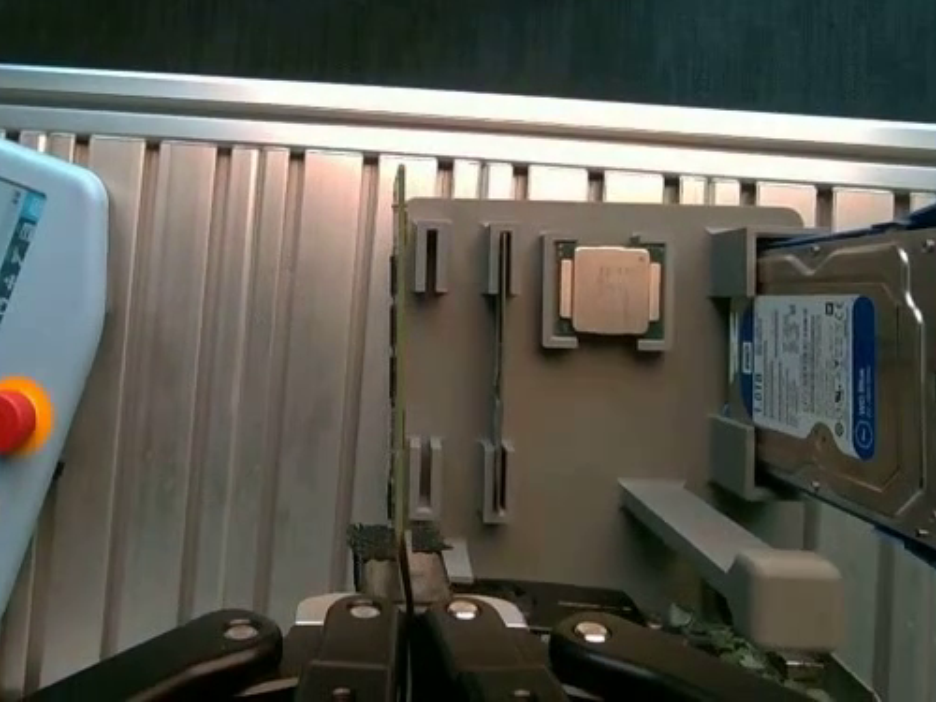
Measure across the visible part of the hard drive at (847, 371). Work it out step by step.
True size ≈ 10.2 cm
Edge pixels: (847, 236), (847, 510)
Size in the image = 510 - 236 = 274 px
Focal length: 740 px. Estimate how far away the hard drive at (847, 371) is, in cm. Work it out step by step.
Depth = focal length · true size / size in the image = 740 · 10.2 / 274 = 27.5 cm
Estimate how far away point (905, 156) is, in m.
0.39
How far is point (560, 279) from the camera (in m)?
0.37
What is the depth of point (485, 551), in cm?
37.1
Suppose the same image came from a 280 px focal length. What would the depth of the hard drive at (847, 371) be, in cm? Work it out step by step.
Depth = focal length · true size / size in the image = 280 · 10.2 / 274 = 10.4 cm
